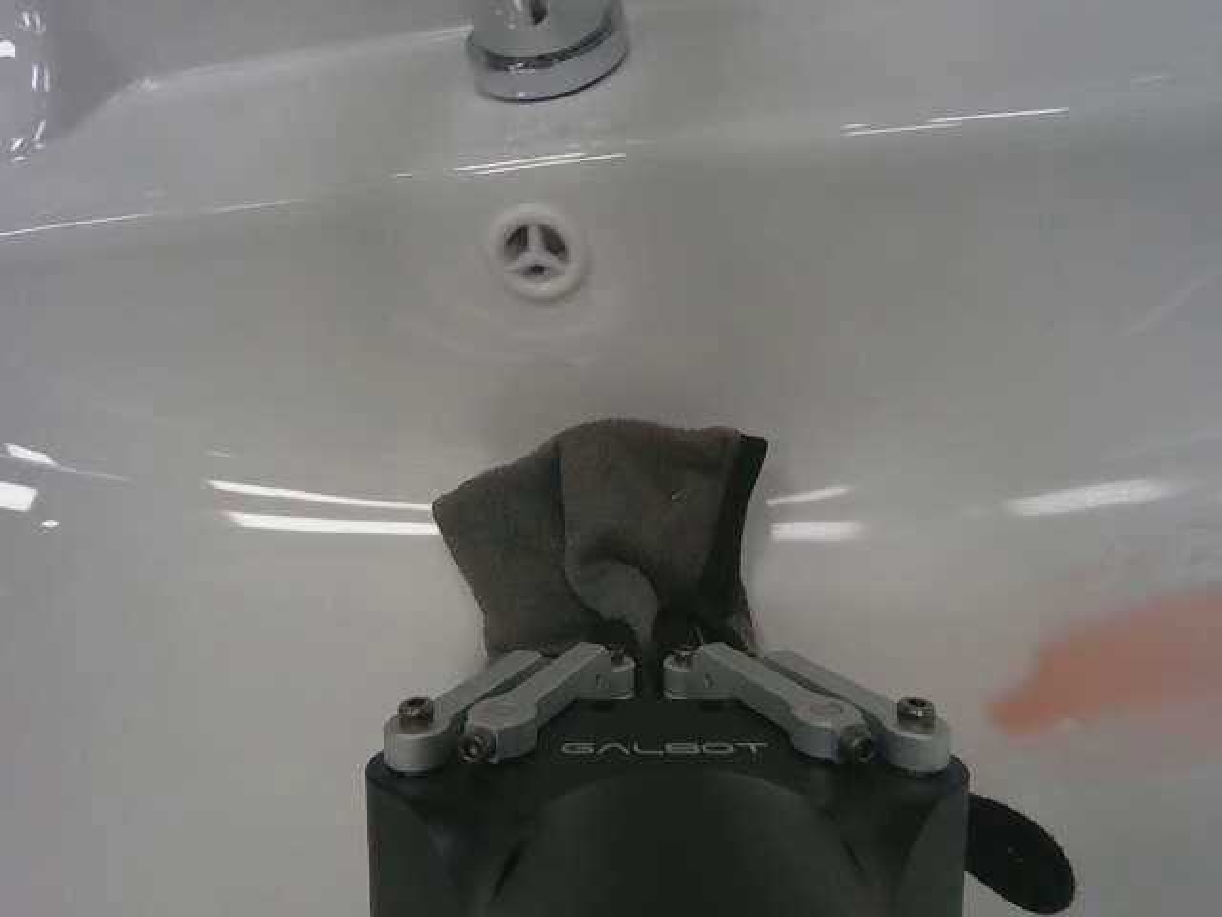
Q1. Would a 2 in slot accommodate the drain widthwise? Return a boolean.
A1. true

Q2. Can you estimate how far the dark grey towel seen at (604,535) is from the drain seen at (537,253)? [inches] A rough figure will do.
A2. 3 in

